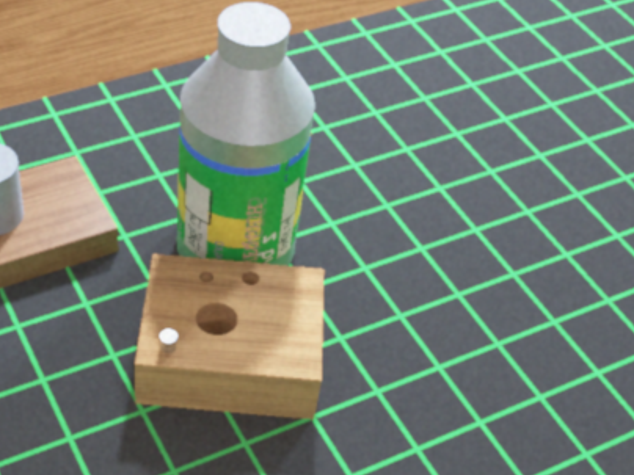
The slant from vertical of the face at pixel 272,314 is 90 deg.
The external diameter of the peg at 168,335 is 0.7 cm.
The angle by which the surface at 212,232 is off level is 90 deg.
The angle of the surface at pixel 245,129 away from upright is 33 deg.
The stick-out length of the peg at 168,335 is 0.8 cm.
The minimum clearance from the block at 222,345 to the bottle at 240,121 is 0.8 cm.
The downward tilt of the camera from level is 46 deg.
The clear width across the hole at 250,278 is 0.9 cm.
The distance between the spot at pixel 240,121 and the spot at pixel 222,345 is 9.8 cm.
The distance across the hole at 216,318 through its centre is 1.9 cm.
